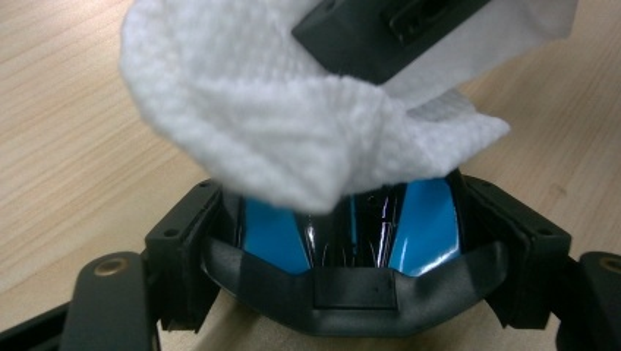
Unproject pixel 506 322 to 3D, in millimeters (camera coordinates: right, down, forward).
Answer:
(41, 31, 66)

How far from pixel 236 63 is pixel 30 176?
10.8cm

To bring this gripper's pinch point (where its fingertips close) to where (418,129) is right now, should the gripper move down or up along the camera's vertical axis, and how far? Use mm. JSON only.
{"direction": "up", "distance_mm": 18}

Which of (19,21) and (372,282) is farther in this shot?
(19,21)

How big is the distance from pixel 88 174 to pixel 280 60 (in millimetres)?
94

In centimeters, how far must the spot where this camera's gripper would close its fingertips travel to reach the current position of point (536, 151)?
8.1

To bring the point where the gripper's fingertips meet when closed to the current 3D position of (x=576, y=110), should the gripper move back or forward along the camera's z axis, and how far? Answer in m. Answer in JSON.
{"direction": "forward", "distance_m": 0.020}

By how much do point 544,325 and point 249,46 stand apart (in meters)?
0.082

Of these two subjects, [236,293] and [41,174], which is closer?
[236,293]

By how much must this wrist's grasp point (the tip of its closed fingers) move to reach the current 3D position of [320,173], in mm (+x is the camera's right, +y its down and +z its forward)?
(-8, -8, -55)

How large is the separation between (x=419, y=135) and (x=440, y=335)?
0.195 ft

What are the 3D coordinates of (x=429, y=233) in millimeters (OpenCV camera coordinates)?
(26, 13, 70)

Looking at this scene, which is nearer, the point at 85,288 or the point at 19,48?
the point at 85,288

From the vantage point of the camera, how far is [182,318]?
6.5 centimetres

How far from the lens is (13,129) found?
12.8 cm

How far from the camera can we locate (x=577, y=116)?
5.21 inches

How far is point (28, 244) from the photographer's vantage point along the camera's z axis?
0.340 feet

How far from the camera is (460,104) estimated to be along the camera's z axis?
85mm

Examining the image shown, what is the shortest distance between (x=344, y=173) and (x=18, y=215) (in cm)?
11.9

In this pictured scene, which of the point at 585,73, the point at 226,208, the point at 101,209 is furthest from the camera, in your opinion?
the point at 585,73

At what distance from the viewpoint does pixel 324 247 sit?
7.0 centimetres

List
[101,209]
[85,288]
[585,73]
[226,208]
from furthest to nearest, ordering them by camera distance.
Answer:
[585,73] → [101,209] → [226,208] → [85,288]

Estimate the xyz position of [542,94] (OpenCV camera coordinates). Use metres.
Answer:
(0.102, -0.036, 0.139)

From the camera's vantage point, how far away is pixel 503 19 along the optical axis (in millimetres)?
77

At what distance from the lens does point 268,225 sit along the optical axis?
0.072 metres

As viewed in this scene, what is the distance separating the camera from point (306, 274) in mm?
63

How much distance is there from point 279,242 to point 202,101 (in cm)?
3.3
